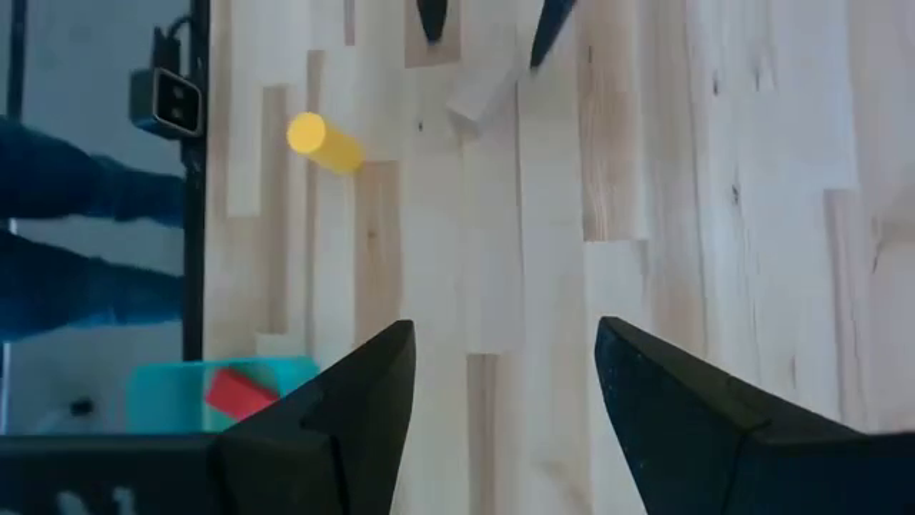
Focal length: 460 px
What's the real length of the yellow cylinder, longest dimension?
roughly 63 mm
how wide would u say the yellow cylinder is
roughly 28 mm
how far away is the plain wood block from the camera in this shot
roughly 358 mm
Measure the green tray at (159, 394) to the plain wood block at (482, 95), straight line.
roughly 336 mm
